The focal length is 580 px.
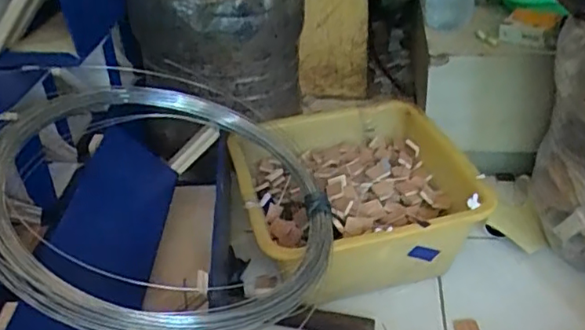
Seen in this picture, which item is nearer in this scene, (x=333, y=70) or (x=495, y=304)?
(x=495, y=304)

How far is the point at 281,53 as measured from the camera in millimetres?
789

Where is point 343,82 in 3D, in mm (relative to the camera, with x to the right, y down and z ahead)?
(97, -157, 1111)

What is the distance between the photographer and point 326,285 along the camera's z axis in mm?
660

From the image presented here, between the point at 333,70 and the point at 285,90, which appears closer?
the point at 285,90

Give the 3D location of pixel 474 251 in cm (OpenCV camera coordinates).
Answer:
(23.4, 11.1, 74.9)

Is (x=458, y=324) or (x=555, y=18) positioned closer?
(x=458, y=324)

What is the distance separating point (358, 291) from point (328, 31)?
538 mm

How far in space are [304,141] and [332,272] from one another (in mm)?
234

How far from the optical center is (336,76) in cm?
109.0

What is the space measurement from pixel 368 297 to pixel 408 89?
58.2 cm

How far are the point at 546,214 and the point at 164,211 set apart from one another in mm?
493

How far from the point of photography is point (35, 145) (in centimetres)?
58.3

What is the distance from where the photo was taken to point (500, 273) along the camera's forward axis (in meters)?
0.710

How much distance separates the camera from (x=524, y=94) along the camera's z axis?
2.749 ft

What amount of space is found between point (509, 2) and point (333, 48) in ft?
1.051

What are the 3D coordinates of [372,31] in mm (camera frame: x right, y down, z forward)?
(169, -281, 1223)

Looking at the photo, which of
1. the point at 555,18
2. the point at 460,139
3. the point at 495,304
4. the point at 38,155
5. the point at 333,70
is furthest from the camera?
the point at 333,70

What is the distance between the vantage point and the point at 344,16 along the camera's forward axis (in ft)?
3.425

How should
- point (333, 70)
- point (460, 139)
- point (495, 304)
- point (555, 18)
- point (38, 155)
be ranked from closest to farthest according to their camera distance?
point (38, 155)
point (495, 304)
point (555, 18)
point (460, 139)
point (333, 70)

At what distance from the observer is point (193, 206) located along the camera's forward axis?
2.668 feet

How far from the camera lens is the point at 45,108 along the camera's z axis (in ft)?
2.020

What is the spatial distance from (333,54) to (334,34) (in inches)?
1.46
